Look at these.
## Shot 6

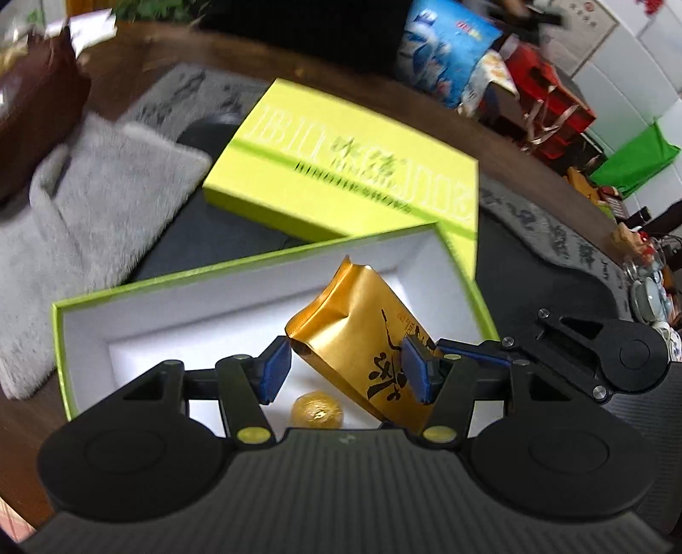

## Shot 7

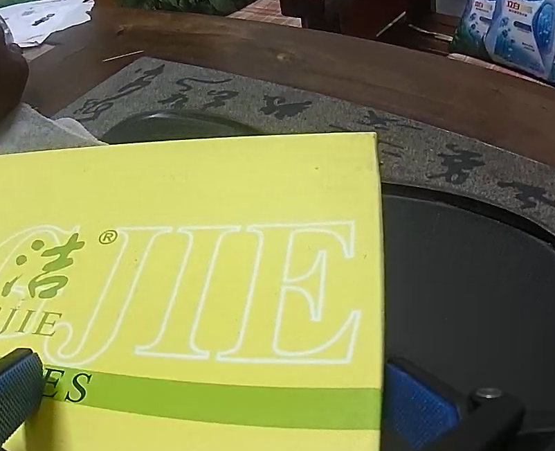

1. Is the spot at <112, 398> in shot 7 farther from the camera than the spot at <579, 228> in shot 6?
no
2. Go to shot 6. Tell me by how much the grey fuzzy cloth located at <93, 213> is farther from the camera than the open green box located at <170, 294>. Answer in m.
0.064 metres
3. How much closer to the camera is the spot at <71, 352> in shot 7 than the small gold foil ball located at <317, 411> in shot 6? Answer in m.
0.070 metres
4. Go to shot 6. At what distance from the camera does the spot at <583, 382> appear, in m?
0.106 metres
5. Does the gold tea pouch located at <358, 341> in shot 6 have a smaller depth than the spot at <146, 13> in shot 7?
yes
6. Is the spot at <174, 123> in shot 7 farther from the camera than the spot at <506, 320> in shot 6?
yes
